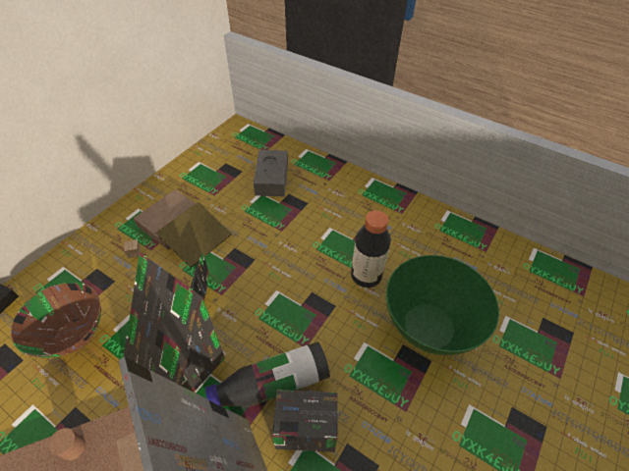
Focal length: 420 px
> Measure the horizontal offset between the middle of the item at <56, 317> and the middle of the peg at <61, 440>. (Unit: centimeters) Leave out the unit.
15.4
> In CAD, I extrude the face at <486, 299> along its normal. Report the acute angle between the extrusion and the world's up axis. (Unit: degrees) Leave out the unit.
73
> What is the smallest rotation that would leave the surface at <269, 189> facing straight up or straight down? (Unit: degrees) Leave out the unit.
90
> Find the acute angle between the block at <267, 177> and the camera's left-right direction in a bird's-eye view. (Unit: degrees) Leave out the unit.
89
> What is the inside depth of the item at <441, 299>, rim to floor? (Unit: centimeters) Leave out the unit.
7.3
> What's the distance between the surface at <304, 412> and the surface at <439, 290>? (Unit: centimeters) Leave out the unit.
26.8
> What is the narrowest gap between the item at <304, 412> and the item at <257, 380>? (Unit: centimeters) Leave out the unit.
0.5
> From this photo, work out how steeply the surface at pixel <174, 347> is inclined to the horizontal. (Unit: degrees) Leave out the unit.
60
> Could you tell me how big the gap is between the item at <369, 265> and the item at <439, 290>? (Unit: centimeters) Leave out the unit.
2.5
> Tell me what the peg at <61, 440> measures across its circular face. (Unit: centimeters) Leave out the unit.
2.6
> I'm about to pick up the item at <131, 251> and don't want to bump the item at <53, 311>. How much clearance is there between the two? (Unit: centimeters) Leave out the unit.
9.3
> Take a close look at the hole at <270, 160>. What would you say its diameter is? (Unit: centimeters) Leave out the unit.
2.7
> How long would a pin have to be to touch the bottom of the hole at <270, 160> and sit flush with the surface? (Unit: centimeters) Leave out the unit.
0.7
